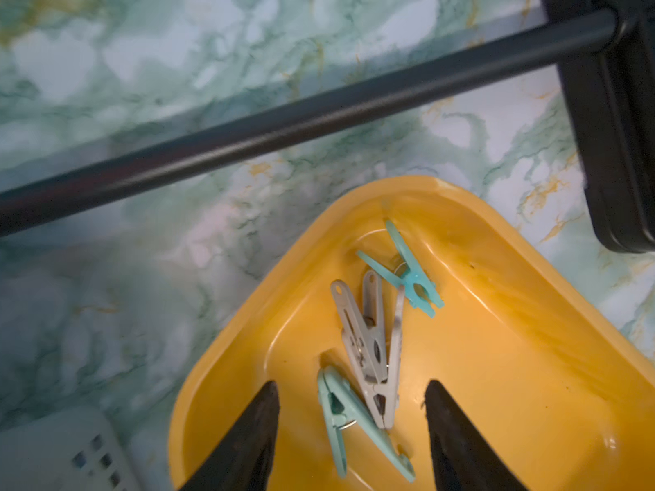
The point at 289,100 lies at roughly 17.0 cm from the camera.
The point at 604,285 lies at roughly 16.7 cm from the camera.
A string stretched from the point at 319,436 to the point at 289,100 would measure 19.3 cm.
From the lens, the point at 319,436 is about 16.9 cm away.
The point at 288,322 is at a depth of 16.5 cm.
